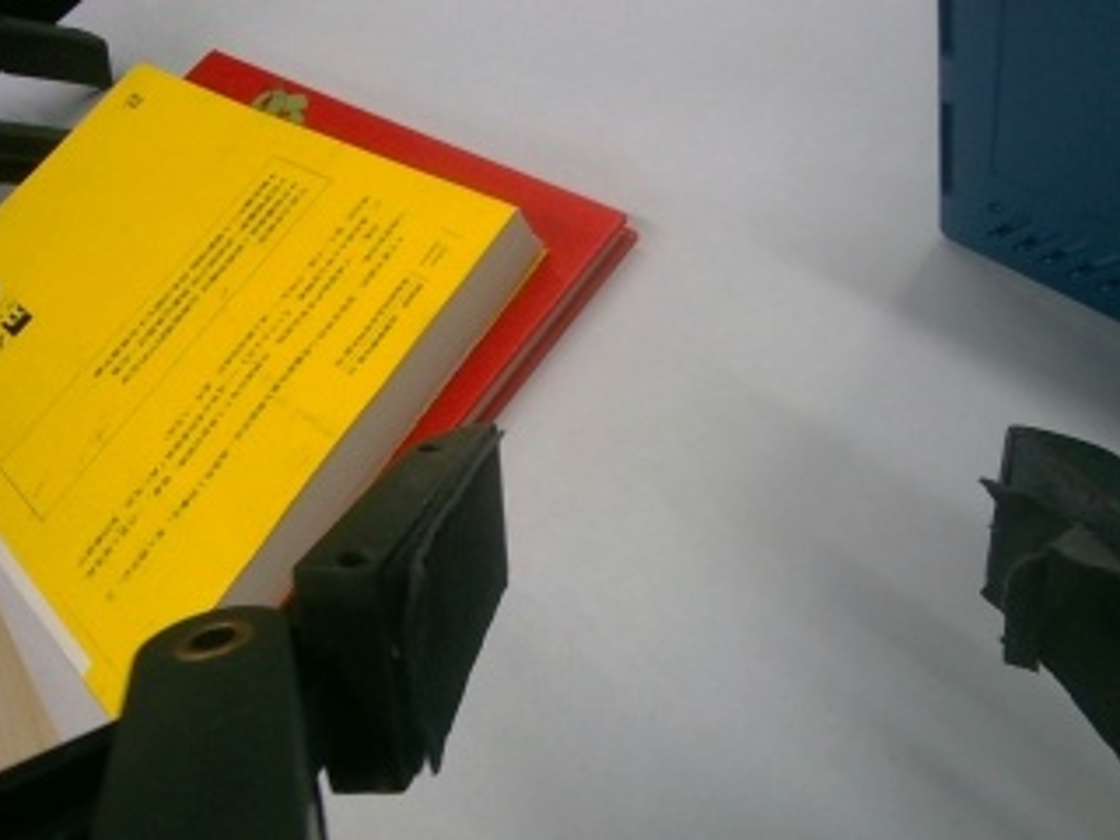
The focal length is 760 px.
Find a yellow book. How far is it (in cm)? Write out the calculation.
Position in the image: (222, 292)
Endpoints: (4, 573), (333, 142)
Span in pixels = √((333 - 4)² + (573 - 142)²) = 542 px
Real span ≈ 14.4 cm
Depth = focal length · real span / span in pixels = 760 · 14.4 / 542 = 20.2 cm
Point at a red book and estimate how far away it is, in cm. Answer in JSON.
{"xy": [582, 229], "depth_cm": 20.5}
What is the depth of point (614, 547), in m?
0.17
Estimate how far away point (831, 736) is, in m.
0.14
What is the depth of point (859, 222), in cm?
19.1
